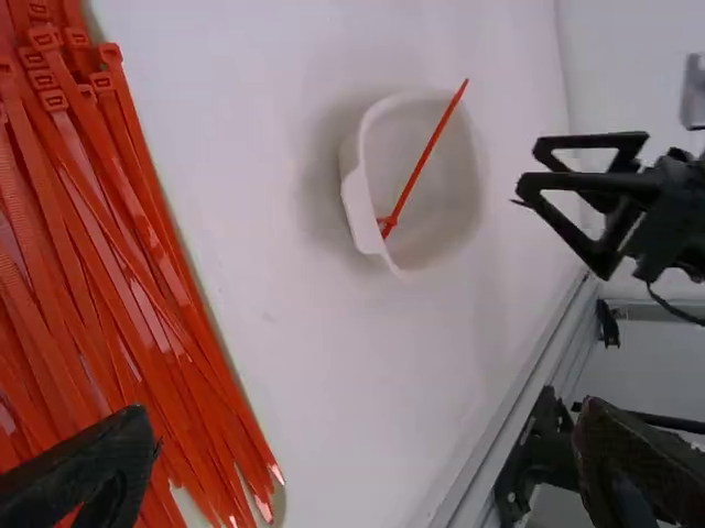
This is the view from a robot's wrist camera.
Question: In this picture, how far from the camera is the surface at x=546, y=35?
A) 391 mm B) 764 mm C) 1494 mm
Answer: B) 764 mm

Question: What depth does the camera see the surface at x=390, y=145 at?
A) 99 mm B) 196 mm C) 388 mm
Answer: C) 388 mm

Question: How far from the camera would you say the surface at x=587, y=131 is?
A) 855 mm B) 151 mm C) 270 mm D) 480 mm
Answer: A) 855 mm

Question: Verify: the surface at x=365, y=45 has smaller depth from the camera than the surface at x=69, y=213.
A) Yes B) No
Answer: B) No

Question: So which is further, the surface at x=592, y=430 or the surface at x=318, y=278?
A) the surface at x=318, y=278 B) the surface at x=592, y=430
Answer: A) the surface at x=318, y=278

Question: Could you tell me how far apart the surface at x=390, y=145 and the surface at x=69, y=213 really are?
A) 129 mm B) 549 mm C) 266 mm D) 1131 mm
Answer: C) 266 mm

